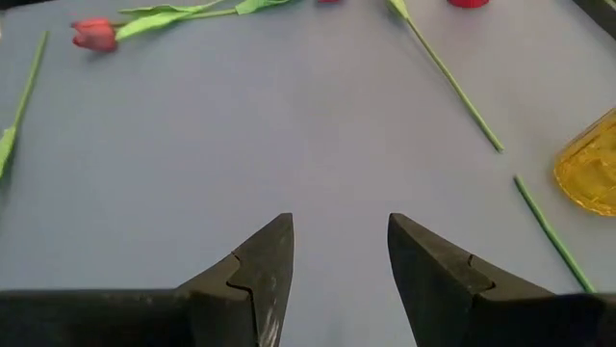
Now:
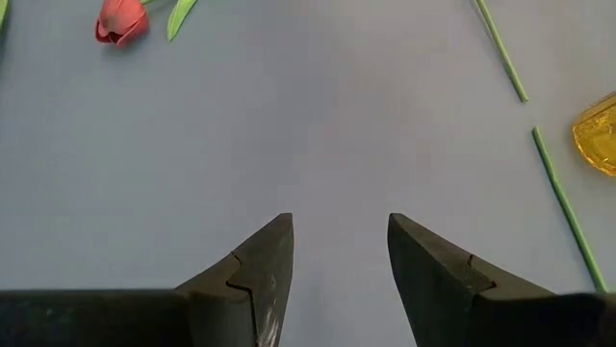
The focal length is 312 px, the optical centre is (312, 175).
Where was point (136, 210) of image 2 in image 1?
hidden
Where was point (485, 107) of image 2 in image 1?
[462, 162]
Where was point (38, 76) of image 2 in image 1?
[37, 194]
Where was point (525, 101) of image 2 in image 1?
[500, 150]
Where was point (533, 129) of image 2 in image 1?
[514, 177]
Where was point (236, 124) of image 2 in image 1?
[221, 215]
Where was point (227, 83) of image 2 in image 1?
[211, 175]
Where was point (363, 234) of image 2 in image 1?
[357, 315]
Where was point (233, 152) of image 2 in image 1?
[220, 244]
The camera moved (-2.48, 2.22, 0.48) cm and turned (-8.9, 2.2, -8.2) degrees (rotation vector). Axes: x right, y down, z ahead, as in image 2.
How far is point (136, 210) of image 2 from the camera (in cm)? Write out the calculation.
In image 1: hidden, so can't triangulate
Depth ≈ 22.3 cm
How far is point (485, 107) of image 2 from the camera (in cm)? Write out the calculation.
In image 1: (462, 162)
Lens distortion: small
Corrected for the turn = (462, 162) rotated by (8.9, -2.2, 8.2) degrees = (453, 134)
Parallax in x = 453 - 485 = -32 px
Pixels from centre = 453 - 312 = 141 px
Depth = (focal length · move right - pixels from centre · move ahead) / parallax = (312 · (-2.48) - 141 · 0.48) / (-32) = (-773.76 - 67.68) / (-32) = -841.44 / (-32) = 26.3 cm
